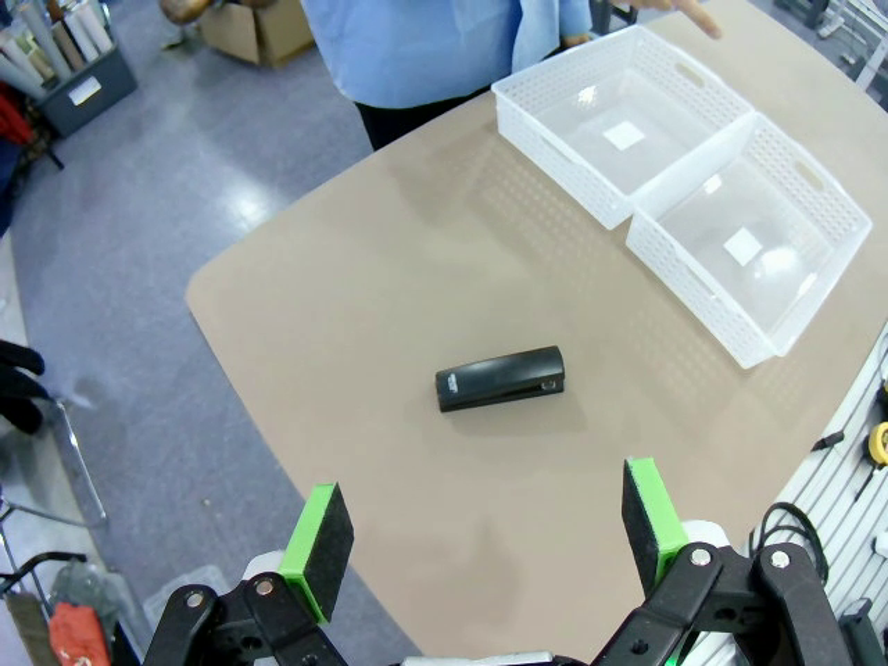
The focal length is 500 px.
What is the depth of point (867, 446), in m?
0.56
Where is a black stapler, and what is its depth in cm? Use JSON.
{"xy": [519, 375], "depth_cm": 43.3}
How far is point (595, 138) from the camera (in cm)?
59.3
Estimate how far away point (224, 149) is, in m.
1.85
